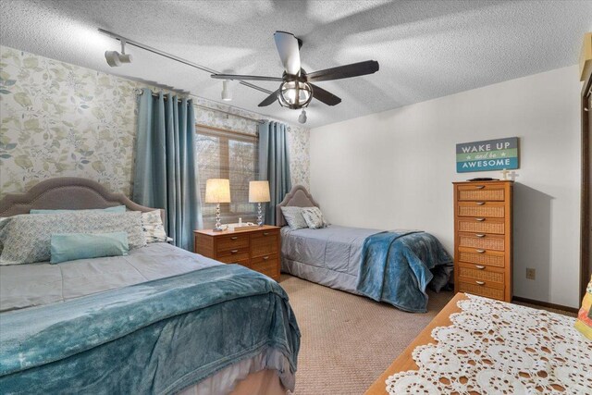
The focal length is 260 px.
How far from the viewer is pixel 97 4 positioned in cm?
175

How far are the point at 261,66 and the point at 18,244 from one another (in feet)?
7.81

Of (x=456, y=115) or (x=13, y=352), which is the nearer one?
(x=13, y=352)

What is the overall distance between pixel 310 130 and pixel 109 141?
329cm

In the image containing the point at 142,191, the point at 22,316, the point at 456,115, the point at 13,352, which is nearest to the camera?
the point at 13,352

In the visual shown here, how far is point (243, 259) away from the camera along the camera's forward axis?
319cm

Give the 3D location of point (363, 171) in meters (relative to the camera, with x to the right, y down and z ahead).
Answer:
(1.11, -0.42, 4.30)

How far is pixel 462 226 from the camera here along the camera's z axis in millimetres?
2996

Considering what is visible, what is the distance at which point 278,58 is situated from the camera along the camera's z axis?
96.7 inches

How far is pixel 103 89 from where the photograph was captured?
2.72 m

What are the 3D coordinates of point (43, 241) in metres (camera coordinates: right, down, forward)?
(-1.79, 0.32, 1.88)

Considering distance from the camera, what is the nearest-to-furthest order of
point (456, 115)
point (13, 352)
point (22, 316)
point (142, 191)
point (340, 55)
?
point (13, 352), point (22, 316), point (340, 55), point (142, 191), point (456, 115)

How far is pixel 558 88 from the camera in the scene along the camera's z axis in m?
2.74

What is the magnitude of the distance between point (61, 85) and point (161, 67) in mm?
920

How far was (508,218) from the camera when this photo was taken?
106 inches

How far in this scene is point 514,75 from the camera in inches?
113

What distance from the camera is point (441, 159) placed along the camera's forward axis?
350 cm

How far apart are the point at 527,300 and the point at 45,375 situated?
398 centimetres

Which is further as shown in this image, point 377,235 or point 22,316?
point 377,235

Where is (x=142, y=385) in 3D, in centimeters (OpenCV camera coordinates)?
(-55, 67, 94)

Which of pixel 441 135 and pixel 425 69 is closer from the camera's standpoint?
pixel 425 69

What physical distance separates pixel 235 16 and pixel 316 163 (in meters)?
3.31

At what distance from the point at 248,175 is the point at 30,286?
2.91 metres
